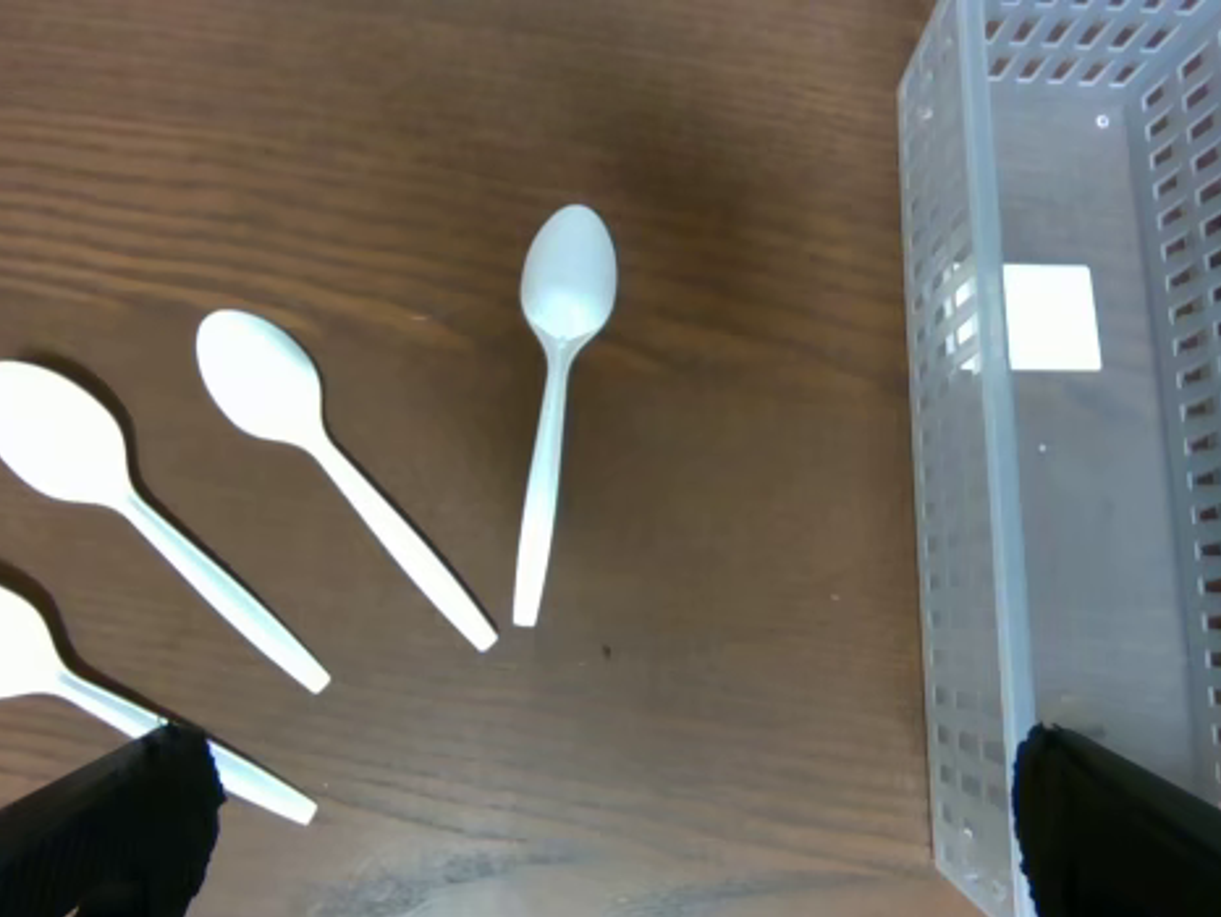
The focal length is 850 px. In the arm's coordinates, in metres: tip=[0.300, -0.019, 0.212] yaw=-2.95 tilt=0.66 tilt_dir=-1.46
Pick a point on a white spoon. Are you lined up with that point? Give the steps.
White spoon: at (252, 362)
Spot straight below the gripper: (564, 687)
Gap right in the image: about -0.122 m
Gap up in the image: about 0.119 m
Image right, in the arm's axes = (cos(yaw), sin(yaw)) = (cos(-2.95), sin(-2.95)) = (-0.982, -0.190)
Image up, in the arm's axes = (-sin(yaw), cos(yaw)) = (0.190, -0.982)
Move = gap right * image right + gap up * image up = -0.122 * (-0.982, -0.190) + 0.119 * (0.190, -0.982) = (0.142, -0.094) m
New position = tip + move = (0.300, -0.019) + (0.142, -0.094) = (0.442, -0.113) m
Distance to move = sqrt(0.142^2 + (-0.094)^2) = 0.170 m
Lined up (within 0.02 m)? 0.170 >= 0.02, so no
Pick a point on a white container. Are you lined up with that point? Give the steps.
White container: at (1172, 496)
Spot straight below the gripper: (564, 687)
Gap right in the image: about 0.239 m
Gap up in the image: about 0.075 m
Image right, in the arm's axes = (cos(yaw), sin(yaw)) = (cos(-2.95), sin(-2.95)) = (-0.982, -0.190)
Image up, in the arm's axes = (-sin(yaw), cos(yaw)) = (0.190, -0.982)
Move = gap right * image right + gap up * image up = 0.239 * (-0.982, -0.190) + 0.075 * (0.190, -0.982) = (-0.220, -0.119) m
New position = tip + move = (0.300, -0.019) + (-0.220, -0.119) = (0.080, -0.138) m
Distance to move = sqrt((-0.220)^2 + (-0.119)^2) = 0.250 m
Lined up (within 0.02 m)? 0.250 >= 0.02, so no
